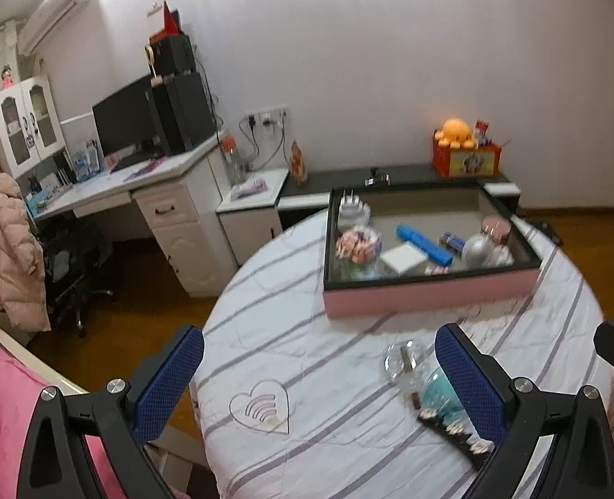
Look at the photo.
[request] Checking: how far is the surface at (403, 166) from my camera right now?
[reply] ~138.1 centimeters
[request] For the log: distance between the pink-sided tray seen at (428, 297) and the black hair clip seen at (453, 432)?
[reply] ~15.9 centimeters
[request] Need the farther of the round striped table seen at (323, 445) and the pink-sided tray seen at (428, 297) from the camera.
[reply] the pink-sided tray
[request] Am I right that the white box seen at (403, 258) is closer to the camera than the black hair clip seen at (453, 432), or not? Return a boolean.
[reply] false
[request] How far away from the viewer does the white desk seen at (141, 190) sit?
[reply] ~105.1 centimeters
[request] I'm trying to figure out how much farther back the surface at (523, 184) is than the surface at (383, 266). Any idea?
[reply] ~102.5 centimeters
